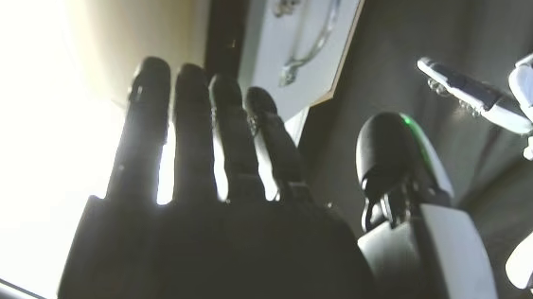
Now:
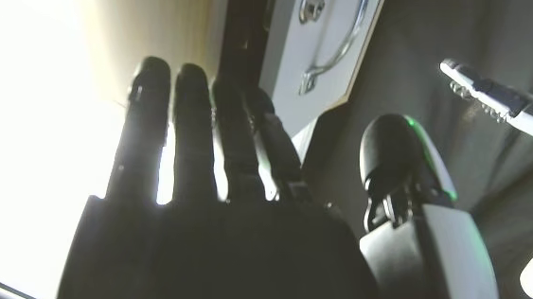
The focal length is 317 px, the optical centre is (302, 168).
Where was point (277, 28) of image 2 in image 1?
[253, 22]
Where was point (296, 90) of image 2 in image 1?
[277, 82]
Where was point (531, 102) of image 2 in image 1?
[502, 96]
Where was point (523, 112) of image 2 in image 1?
[495, 105]
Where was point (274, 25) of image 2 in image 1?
[249, 18]
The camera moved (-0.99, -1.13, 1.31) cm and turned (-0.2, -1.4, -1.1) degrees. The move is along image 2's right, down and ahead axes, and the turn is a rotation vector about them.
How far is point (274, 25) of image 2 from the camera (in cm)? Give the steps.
In image 1: (249, 18)
Lens distortion: small
With the camera's turn undone = (249, 18) rotated by (0.2, 1.4, 1.1) degrees = (260, 16)
Shift in x = 260 − 274 = -14 px
Pixels from centre = 260 − 302 = -42 px
Depth = (focal length × move right − pixels from centre × move ahead) / shift = (317 × (-0.99) − (-42) × 1.31) / (-14) = (-313.83 − (-55.02)) / (-14) = -258.81 / (-14) = 18.5 cm
